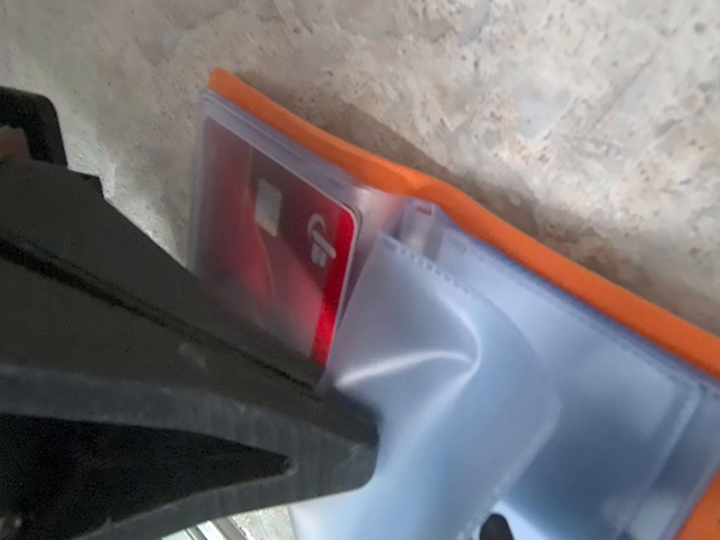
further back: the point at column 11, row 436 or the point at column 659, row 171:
The point at column 11, row 436
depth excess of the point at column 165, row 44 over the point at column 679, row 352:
82 mm
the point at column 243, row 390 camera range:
93 mm
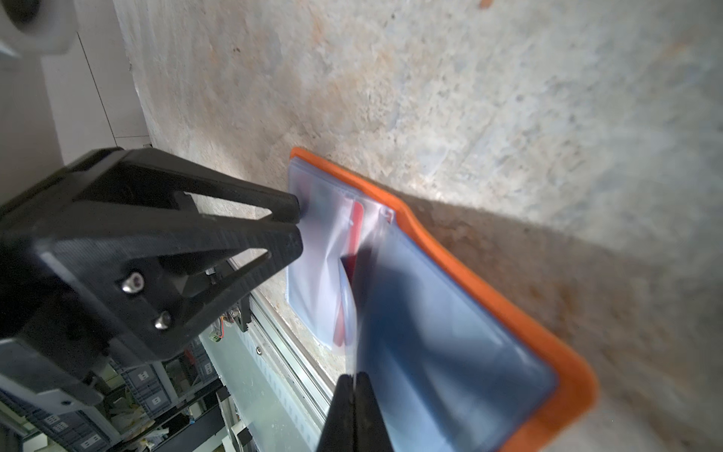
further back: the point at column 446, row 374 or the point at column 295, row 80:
The point at column 295, row 80
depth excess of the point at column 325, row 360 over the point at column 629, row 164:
141 mm
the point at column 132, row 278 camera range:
89 mm
